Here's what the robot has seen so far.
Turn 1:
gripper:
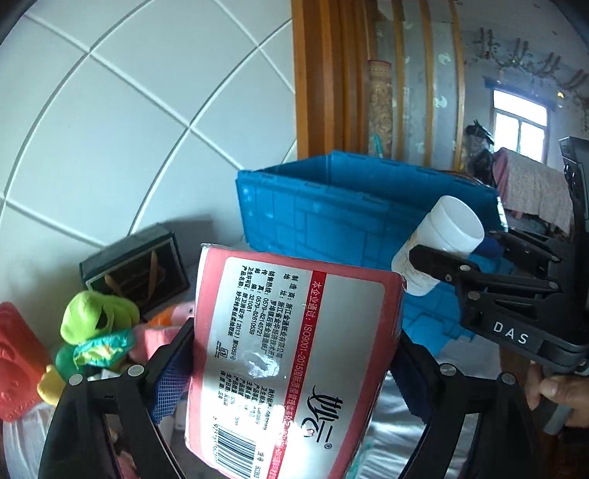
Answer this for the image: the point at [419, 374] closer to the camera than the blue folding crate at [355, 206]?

Yes.

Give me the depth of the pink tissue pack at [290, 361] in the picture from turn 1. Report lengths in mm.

78

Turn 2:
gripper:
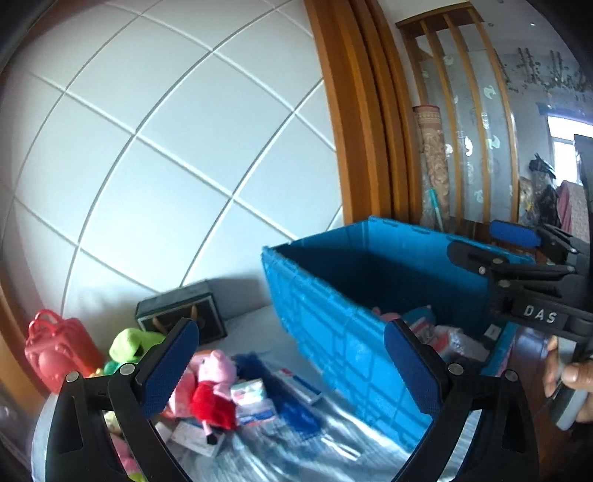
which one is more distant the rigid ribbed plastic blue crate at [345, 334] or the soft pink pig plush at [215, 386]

soft pink pig plush

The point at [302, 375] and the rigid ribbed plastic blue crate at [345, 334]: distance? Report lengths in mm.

318

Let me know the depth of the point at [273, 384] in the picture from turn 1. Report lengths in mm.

77

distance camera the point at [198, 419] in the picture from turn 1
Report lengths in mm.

80

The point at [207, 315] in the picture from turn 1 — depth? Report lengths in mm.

90

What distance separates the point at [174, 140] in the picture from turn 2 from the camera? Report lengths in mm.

633

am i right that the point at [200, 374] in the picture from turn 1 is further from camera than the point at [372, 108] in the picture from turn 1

No.

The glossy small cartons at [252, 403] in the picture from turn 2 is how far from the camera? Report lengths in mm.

398

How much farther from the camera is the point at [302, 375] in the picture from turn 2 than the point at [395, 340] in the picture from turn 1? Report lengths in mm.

445

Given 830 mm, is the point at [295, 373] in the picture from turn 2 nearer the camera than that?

Yes.

